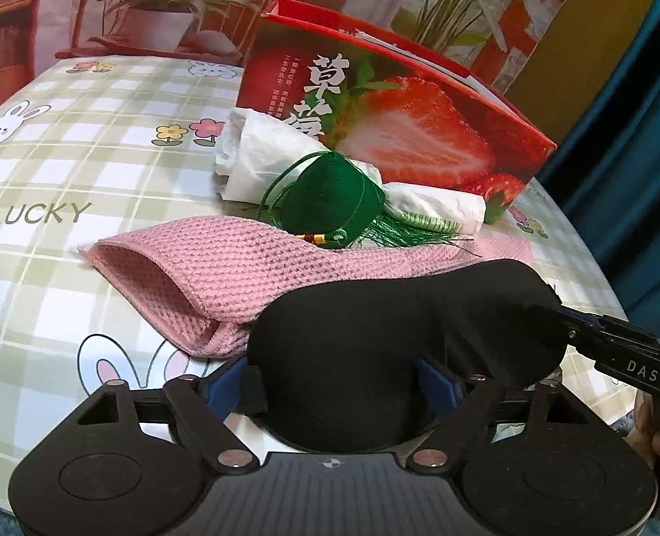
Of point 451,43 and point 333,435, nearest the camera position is point 333,435.
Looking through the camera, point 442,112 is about 245 mm away.
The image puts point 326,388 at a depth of 143 mm.
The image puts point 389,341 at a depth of 159 mm.
